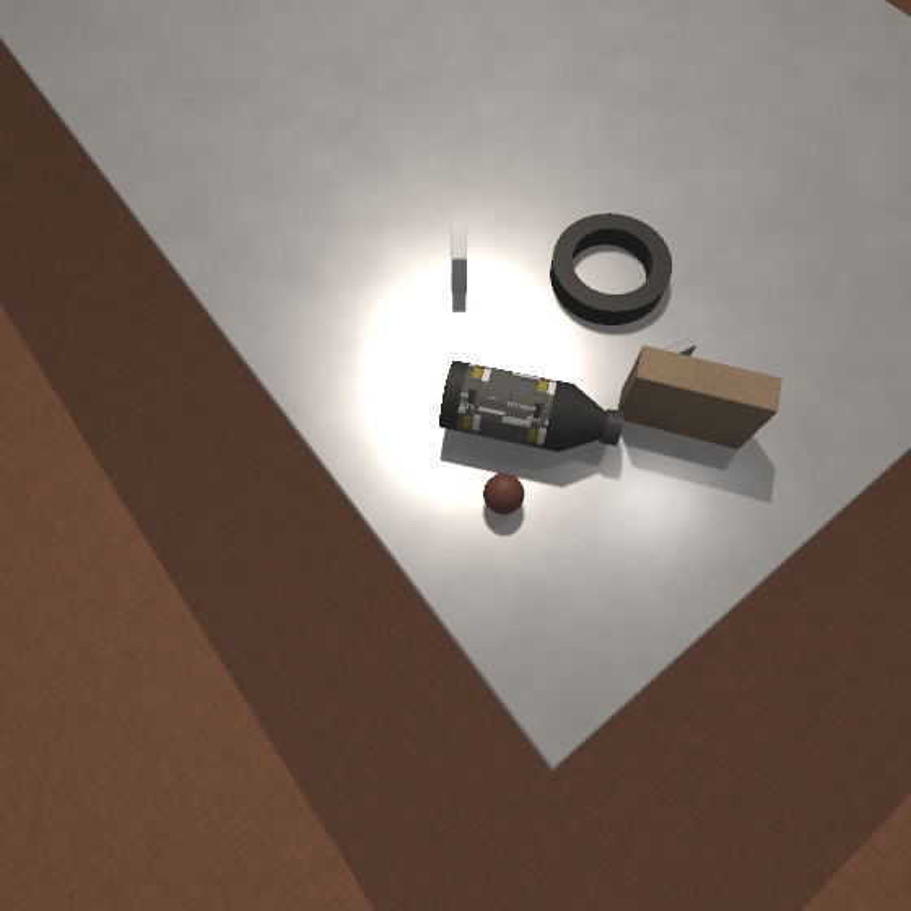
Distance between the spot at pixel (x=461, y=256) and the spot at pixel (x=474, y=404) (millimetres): 149
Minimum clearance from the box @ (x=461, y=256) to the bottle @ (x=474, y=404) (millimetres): 95
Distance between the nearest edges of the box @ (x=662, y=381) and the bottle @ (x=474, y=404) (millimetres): 8
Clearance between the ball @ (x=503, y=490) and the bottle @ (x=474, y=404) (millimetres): 28
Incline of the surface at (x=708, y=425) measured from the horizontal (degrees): 90
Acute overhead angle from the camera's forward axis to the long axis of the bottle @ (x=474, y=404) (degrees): 74
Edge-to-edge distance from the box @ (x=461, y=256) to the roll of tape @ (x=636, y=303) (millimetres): 82
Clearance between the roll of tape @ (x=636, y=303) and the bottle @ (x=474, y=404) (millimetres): 89
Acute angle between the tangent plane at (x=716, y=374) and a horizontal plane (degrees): 0
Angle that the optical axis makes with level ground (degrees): 69
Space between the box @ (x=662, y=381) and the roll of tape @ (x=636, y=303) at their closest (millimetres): 68
